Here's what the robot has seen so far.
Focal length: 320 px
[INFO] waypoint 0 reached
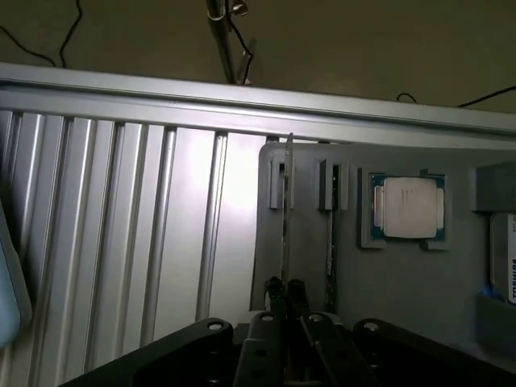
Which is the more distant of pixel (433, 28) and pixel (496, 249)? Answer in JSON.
{"estimate": "pixel (433, 28)"}
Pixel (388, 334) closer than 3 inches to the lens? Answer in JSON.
{"estimate": false}
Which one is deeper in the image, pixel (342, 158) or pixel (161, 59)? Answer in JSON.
{"estimate": "pixel (161, 59)"}
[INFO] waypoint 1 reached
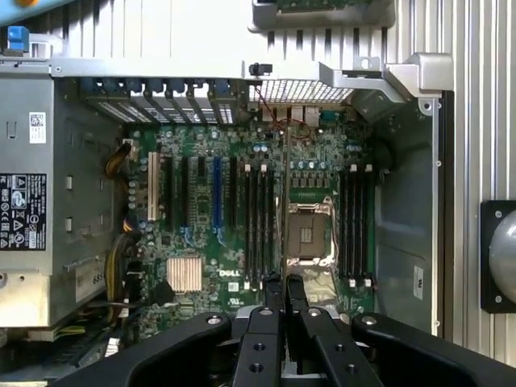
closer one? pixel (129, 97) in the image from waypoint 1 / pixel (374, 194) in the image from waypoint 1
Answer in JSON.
{"estimate": "pixel (129, 97) in the image from waypoint 1"}
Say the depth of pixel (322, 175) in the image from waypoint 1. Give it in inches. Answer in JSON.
{"estimate_in": 16.5}
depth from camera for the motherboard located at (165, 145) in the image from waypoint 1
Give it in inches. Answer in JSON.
{"estimate_in": 16.2}
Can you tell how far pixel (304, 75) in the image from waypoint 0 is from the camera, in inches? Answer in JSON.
{"estimate_in": 44.2}
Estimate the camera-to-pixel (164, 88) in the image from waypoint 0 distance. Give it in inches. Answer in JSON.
{"estimate_in": 9.8}
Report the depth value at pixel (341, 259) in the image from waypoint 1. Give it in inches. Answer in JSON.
{"estimate_in": 16.3}
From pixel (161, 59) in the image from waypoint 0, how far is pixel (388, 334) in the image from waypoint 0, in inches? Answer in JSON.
{"estimate_in": 48.0}
